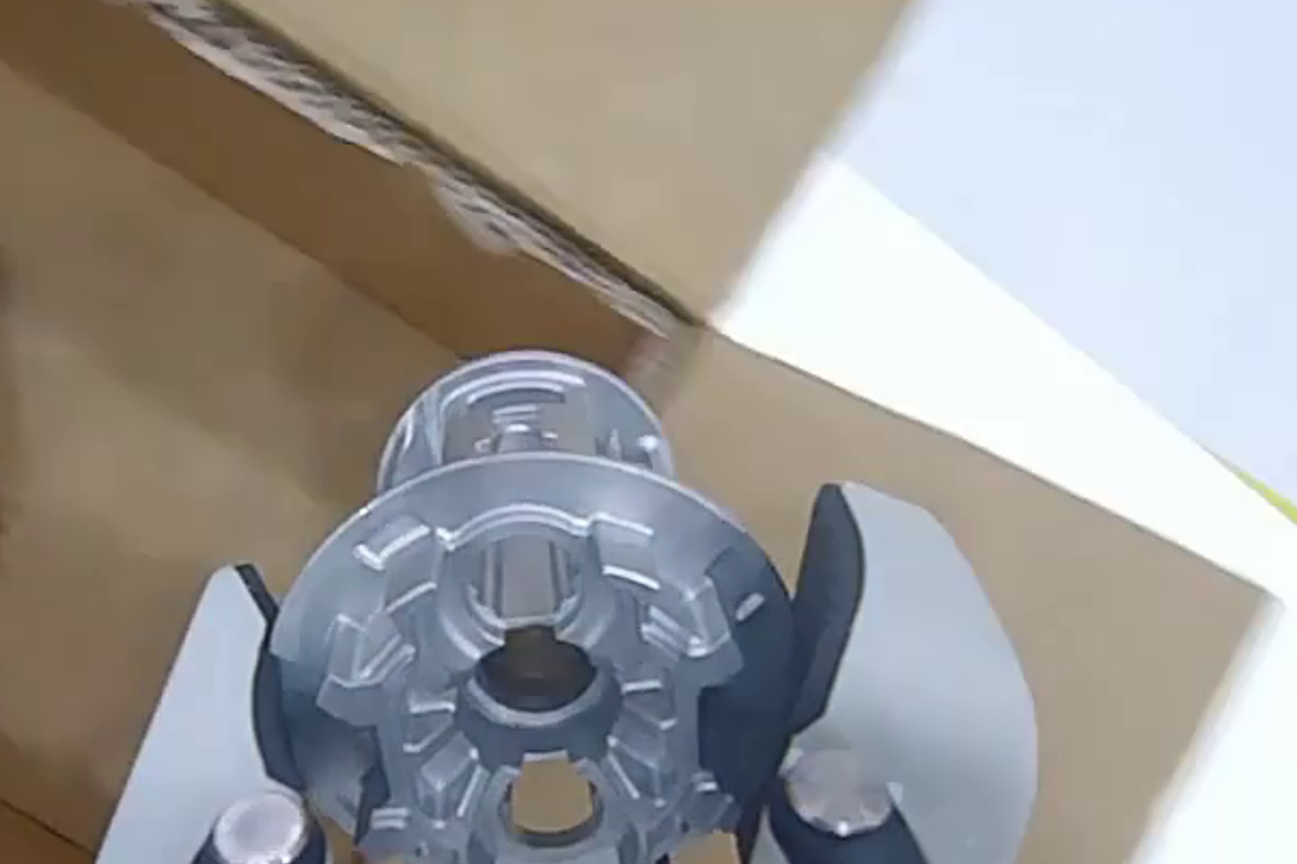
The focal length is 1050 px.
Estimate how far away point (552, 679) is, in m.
0.11
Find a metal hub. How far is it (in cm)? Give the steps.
Location: (537, 606)
Edge pixels: (407, 861), (668, 463)
Span in pixels = sqrt((668 - 407)^2 + (861 - 463)^2) = 476 px
Real span ≈ 5.1 cm
Depth = focal length * real span / span in pixels = 1050 * 5.1 / 476 = 11.2 cm
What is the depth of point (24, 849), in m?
0.34
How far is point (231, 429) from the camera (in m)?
0.36
